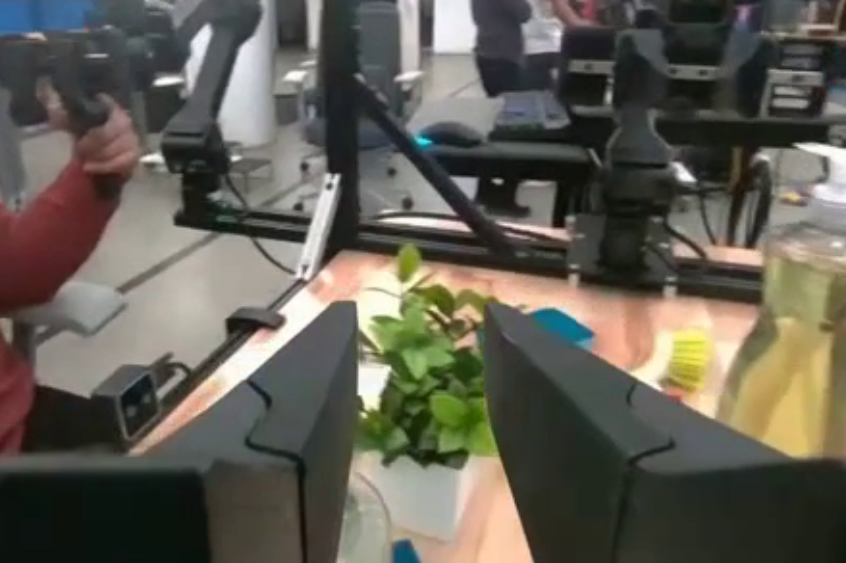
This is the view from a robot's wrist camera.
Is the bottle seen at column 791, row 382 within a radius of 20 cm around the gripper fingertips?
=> no
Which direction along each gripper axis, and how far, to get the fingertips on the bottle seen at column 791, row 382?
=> 25.6 cm to the right, 17.5 cm down and 22.8 cm forward
